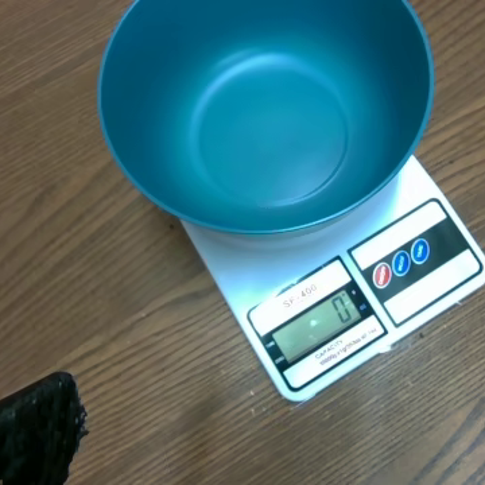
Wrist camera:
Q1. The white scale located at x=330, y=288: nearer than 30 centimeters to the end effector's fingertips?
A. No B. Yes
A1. B.

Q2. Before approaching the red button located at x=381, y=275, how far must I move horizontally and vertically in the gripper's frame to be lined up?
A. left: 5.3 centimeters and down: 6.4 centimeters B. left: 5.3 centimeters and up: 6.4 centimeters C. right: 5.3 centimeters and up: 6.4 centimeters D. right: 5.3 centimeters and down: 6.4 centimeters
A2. D.

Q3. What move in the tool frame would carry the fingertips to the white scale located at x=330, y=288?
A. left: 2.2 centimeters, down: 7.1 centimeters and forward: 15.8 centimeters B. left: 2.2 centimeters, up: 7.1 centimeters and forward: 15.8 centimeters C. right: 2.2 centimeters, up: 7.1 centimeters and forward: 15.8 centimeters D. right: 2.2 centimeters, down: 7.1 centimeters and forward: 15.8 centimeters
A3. D.

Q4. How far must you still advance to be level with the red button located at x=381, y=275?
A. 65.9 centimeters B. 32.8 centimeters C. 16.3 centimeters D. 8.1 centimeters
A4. C.

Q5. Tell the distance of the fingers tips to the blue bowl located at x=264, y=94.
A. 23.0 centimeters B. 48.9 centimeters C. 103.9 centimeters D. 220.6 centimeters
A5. A.

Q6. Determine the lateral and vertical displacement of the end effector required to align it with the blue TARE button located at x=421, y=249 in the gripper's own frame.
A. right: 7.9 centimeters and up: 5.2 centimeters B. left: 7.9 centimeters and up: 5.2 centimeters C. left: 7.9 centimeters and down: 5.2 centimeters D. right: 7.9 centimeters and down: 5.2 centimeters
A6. D.

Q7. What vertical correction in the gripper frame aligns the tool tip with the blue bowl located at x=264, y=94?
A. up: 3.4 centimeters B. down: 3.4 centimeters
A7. A.

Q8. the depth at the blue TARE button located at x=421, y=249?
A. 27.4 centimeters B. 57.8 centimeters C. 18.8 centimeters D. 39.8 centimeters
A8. A.

